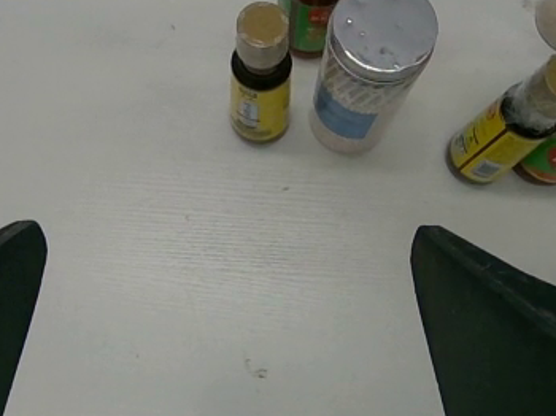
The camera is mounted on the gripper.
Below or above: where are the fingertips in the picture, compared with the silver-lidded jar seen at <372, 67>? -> below
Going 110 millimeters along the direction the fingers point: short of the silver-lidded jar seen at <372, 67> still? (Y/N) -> Y
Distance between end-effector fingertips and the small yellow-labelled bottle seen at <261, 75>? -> 0.219 meters
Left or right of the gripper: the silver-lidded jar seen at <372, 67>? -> right
